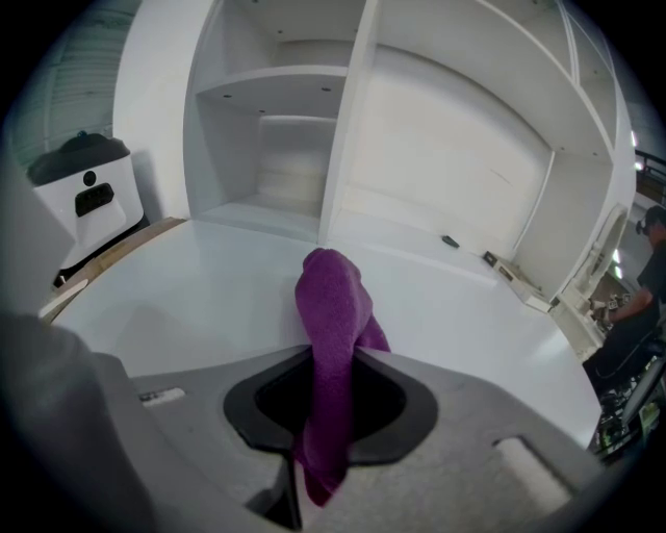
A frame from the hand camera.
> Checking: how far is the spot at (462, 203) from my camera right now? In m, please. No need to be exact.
~0.38 metres
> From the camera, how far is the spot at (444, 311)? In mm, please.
~179 millimetres
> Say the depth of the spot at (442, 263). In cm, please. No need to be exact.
~27 centimetres
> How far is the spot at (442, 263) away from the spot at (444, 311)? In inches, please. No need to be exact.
~5 inches
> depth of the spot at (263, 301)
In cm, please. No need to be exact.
~14 centimetres
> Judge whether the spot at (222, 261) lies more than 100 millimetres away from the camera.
yes
